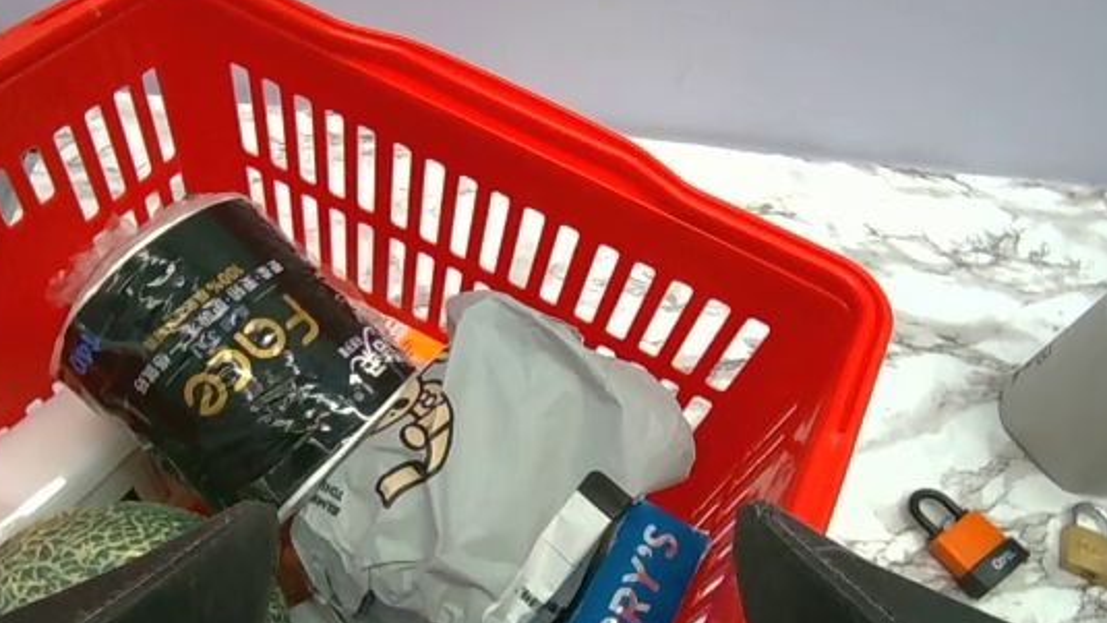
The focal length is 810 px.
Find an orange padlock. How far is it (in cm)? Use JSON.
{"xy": [967, 543], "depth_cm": 49.4}
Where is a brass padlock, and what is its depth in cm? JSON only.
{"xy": [1091, 551], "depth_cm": 51.6}
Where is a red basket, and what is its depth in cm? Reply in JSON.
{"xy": [497, 181], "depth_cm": 31.7}
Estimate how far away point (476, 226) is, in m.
0.34
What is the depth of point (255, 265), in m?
0.30
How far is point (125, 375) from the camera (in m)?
0.28
